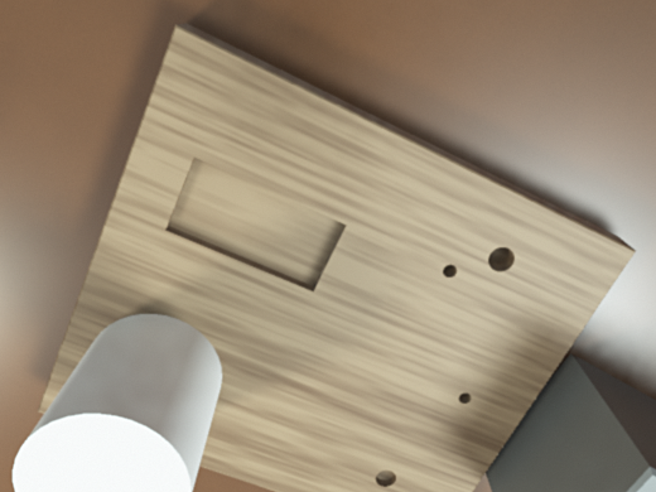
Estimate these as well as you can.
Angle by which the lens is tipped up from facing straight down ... 20°
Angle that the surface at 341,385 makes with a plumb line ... 90°
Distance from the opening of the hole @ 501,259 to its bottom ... 7 mm
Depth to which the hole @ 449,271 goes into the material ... 6 mm
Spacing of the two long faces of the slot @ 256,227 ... 23 mm
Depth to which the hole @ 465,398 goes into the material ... 5 mm
